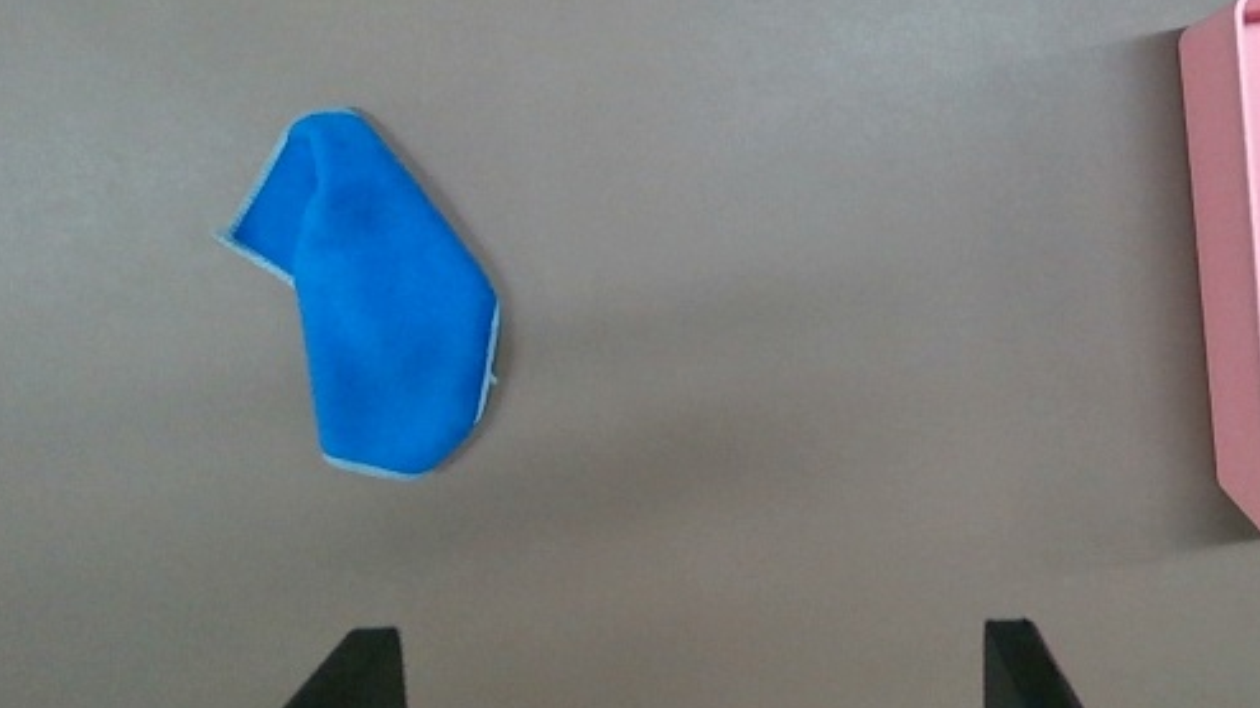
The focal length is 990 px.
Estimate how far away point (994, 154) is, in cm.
61.4
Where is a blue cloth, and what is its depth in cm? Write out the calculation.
Pixel: (398, 306)
Opposite edges: (296, 126), (447, 457)
Size in pixels = √((447 − 296)² + (457 − 126)²) = 364 px
Physical size ≈ 23.2 cm
Depth = focal length × physical size / size in pixels = 990 × 23.2 / 364 = 63.1 cm
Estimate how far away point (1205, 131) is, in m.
0.576
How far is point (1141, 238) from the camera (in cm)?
61.8
